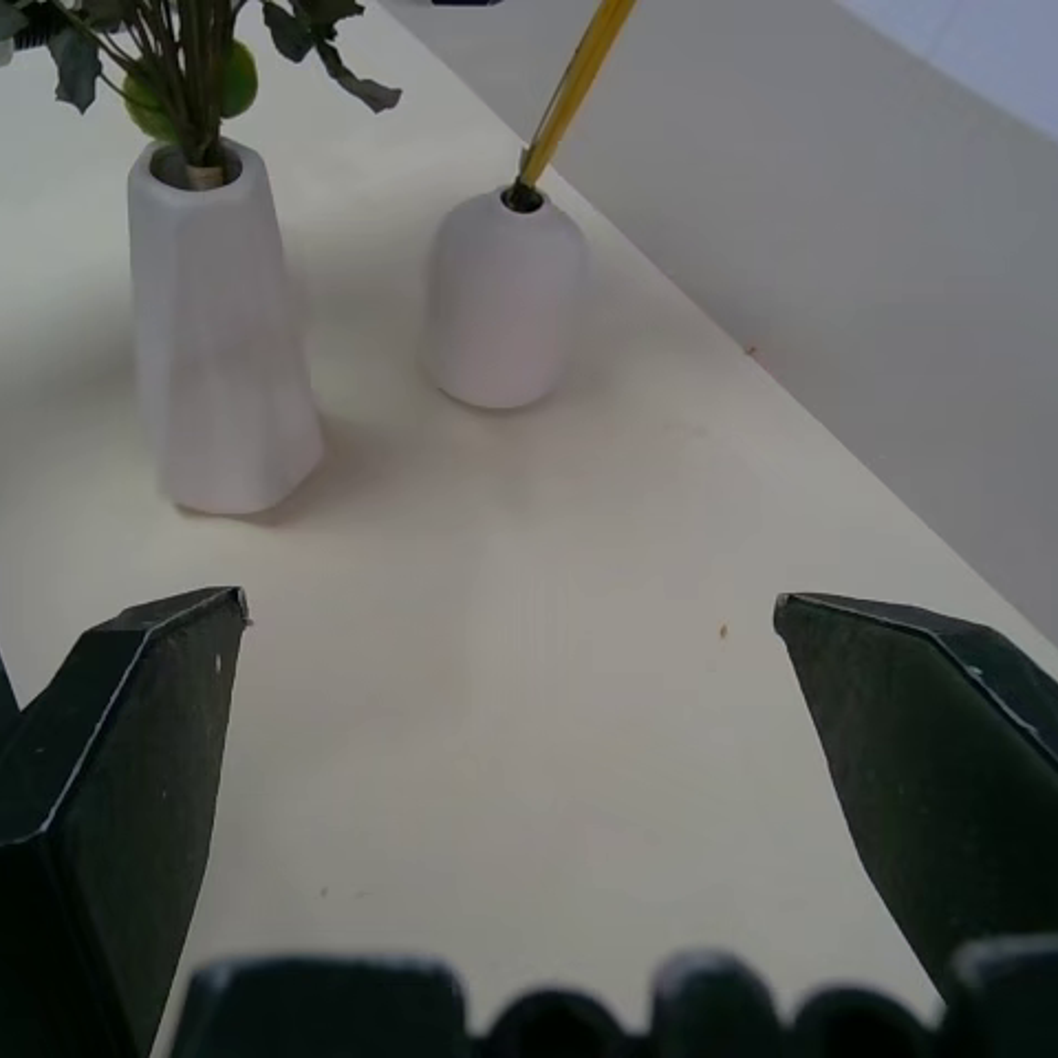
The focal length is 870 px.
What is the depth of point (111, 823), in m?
0.064
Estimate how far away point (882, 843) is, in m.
0.081
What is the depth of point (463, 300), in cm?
34.9
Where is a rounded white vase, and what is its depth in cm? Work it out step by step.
Position in the image: (223, 373)
Endpoints: (134, 341), (297, 310)
Span in the image = sqrt((297 - 134)^2 + (341 - 310)^2) = 166 px
Actual span: about 5.5 cm
Depth = focal length * actual span / span in the image = 870 * 5.5 / 166 = 28.8 cm
